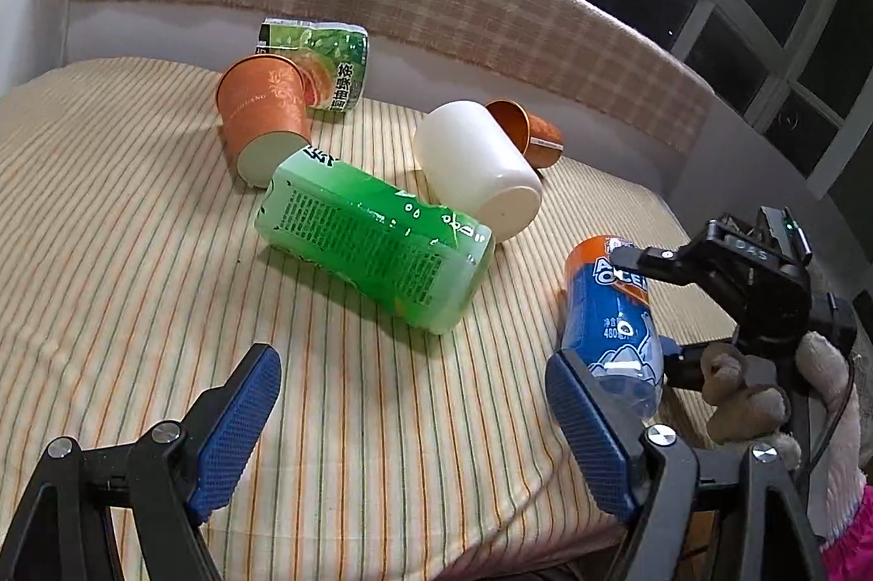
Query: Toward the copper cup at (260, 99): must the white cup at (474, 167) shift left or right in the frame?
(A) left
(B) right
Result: A
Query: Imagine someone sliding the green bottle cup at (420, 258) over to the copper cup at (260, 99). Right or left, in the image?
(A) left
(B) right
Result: A
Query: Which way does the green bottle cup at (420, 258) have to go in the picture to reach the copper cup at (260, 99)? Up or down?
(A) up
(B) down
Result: A
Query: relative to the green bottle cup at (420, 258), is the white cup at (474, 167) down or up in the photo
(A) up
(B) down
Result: A
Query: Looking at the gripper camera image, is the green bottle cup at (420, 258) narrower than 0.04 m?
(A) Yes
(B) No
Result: B
